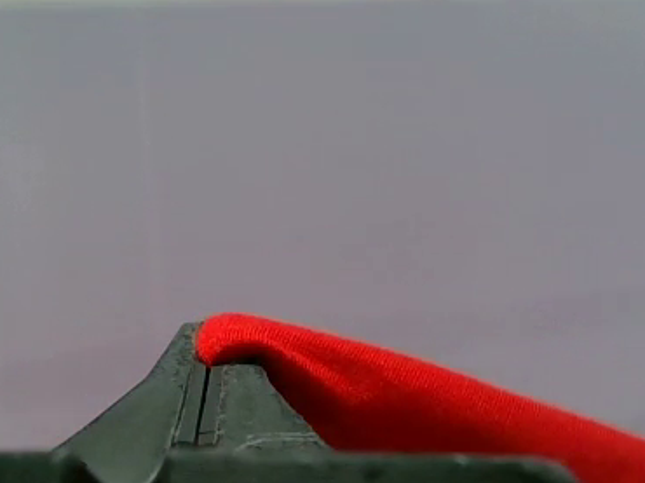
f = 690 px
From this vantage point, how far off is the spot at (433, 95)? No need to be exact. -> 88 centimeters
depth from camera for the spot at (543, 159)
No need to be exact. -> 93 centimeters
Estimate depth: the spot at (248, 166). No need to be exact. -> 82 centimeters
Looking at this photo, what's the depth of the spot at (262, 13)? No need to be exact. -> 81 centimeters
